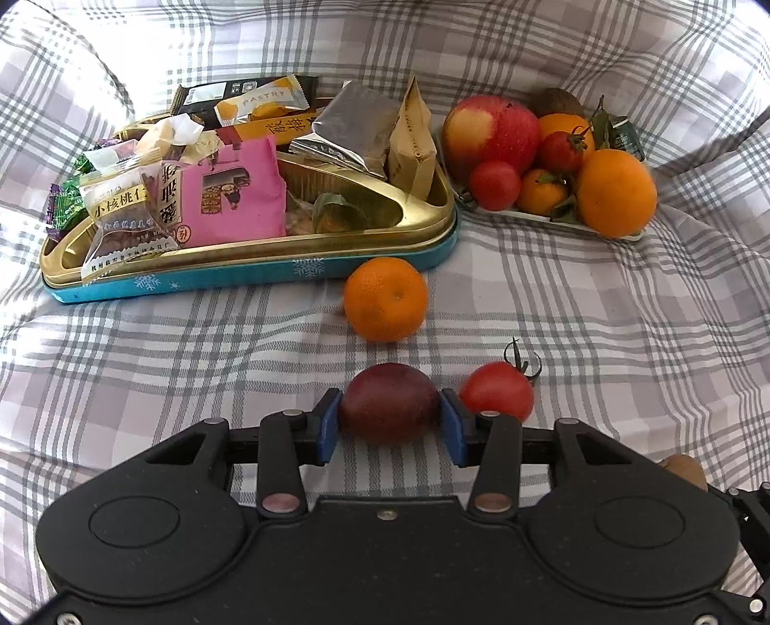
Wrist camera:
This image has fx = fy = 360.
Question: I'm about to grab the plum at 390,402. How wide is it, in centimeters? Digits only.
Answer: 3.8

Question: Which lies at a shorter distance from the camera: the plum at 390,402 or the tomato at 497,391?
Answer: plum

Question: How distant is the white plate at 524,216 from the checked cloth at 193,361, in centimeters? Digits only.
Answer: 23.3

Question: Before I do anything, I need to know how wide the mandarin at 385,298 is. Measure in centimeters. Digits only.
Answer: 4.2

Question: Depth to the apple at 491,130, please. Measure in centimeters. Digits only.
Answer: 21.2

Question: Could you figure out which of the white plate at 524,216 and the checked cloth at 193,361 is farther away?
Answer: white plate

